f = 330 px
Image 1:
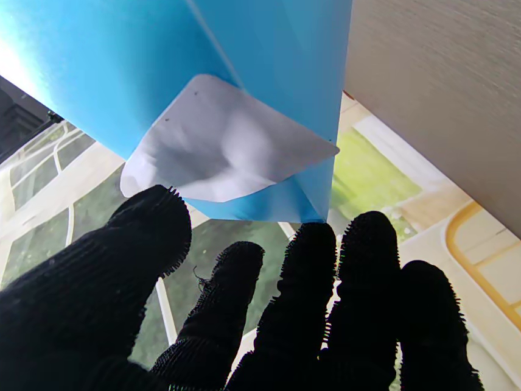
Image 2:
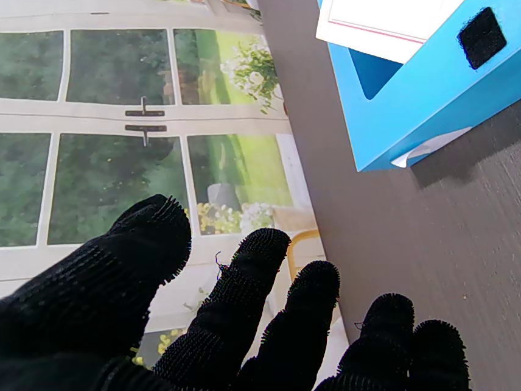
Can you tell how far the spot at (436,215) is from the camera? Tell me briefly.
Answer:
The spot at (436,215) sits about 12.1 inches away.
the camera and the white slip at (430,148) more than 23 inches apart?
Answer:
no
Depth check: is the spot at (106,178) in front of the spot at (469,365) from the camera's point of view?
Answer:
no
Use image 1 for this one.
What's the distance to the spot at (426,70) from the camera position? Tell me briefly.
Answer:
About 13.4 inches.
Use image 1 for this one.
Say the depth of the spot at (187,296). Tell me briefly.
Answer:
Roughly 18.2 inches.
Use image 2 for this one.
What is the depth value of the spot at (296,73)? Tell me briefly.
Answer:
Depth: 23.5 inches.
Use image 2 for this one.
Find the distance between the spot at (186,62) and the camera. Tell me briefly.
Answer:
26.2 inches from the camera.
